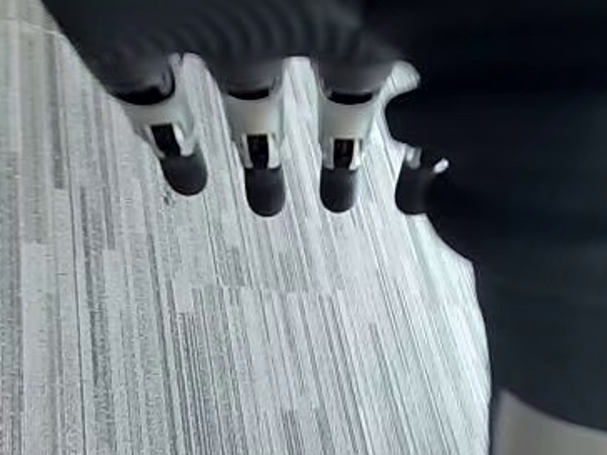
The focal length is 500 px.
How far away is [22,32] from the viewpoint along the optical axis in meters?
0.766

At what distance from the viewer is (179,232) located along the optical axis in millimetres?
781

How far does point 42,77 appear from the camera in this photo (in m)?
0.753

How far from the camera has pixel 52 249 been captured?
2.126 feet

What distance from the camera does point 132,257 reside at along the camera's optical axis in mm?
712

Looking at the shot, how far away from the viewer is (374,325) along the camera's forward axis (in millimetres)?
964

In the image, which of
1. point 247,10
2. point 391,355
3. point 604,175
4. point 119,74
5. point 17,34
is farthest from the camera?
point 391,355

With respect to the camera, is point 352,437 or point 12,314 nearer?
point 12,314

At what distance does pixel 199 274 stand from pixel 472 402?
26.50 inches

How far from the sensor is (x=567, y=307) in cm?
6.2

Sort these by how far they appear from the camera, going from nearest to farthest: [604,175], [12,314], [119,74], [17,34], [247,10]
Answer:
[604,175]
[247,10]
[119,74]
[12,314]
[17,34]

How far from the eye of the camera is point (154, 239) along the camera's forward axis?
747 millimetres

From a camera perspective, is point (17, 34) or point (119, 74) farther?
point (17, 34)

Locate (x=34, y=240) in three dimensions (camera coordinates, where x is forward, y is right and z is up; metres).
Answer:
(0.639, -0.340, -0.019)

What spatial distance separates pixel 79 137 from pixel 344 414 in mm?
598

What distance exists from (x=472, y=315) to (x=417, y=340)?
0.809 feet

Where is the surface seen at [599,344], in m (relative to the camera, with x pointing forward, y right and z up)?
(0.061, 0.037, -0.015)

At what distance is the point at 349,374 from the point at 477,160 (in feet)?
2.792

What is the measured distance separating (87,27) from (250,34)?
0.027m

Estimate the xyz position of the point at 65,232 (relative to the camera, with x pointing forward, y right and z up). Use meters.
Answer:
(0.670, -0.314, -0.008)

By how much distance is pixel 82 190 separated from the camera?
0.713m

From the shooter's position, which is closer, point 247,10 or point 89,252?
point 247,10

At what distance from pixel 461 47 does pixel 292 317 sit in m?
0.807
